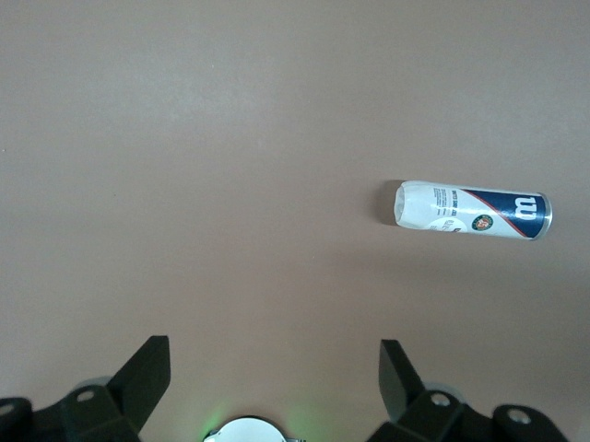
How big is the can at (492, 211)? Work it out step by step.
Physical size ≈ 22.6 cm
Endpoints: (395, 202), (552, 218)
Apparent size = √((552 − 395)² + (218 − 202)²) = 158 px
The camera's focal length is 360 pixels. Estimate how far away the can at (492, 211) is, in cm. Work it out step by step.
Distance = focal length × physical size ÷ apparent size = 360 × 22.6 ÷ 158 = 51.5 cm
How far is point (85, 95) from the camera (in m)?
0.571
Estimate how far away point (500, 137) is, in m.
0.564
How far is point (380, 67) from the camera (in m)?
0.547
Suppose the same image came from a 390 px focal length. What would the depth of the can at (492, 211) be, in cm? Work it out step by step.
Distance = focal length × physical size ÷ apparent size = 390 × 22.6 ÷ 158 = 55.8 cm
